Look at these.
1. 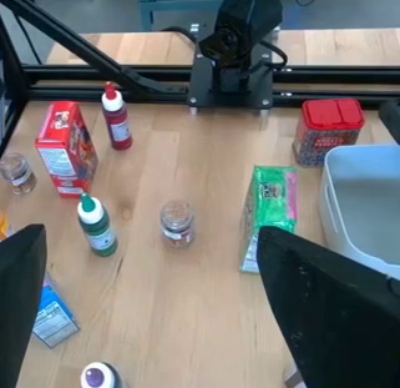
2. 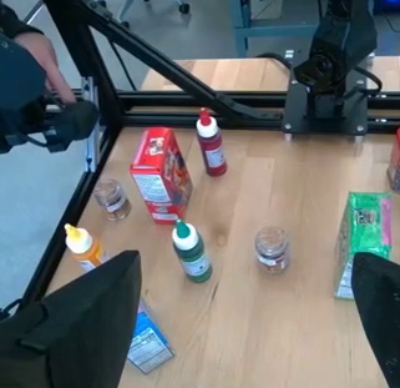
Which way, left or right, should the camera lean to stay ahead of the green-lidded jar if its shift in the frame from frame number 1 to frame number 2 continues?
right
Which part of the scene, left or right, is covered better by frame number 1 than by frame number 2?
right
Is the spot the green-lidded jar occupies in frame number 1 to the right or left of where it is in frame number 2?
left
